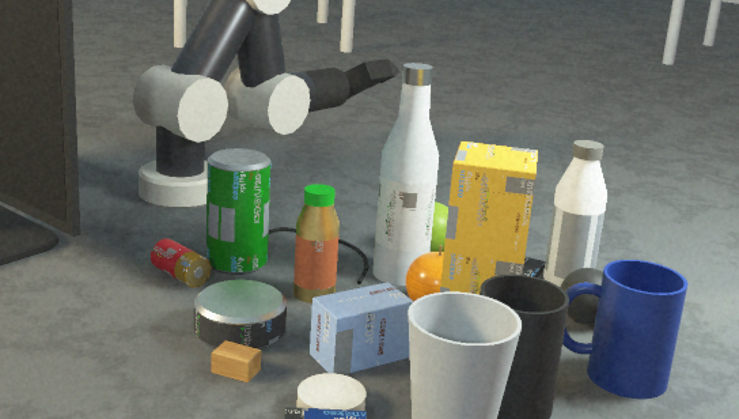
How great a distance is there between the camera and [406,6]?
9.388 ft

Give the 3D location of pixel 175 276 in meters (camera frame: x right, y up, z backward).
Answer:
(-0.198, -0.069, -0.942)

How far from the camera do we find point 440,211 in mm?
1034

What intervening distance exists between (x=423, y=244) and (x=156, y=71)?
415 mm

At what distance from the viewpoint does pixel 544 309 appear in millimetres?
775

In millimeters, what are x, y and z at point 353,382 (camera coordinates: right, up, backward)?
(-13, -143, -767)

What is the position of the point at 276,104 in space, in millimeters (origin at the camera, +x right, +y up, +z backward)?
(-122, 138, -1197)

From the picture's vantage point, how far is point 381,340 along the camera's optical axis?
2.676 feet

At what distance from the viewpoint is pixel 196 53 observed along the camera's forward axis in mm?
1123

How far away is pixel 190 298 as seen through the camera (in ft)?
3.021

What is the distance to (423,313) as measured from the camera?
0.711m

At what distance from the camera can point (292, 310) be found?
2.990 feet

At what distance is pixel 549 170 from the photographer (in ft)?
4.559
